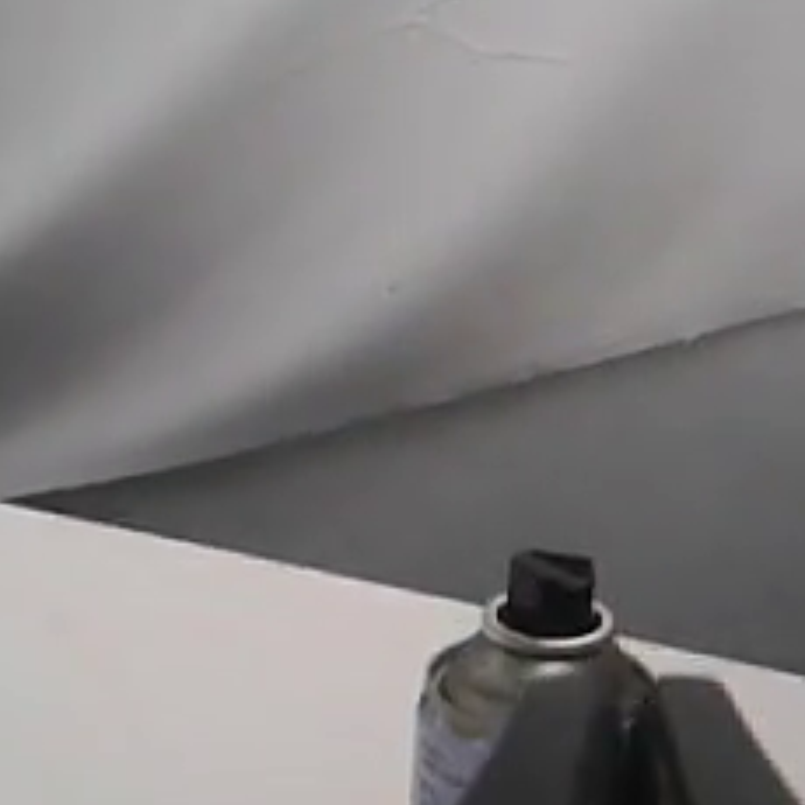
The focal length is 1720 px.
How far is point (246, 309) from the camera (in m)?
1.067
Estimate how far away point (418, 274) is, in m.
1.026
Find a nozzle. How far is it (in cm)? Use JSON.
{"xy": [547, 586], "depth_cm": 41.2}
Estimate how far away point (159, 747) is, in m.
0.634
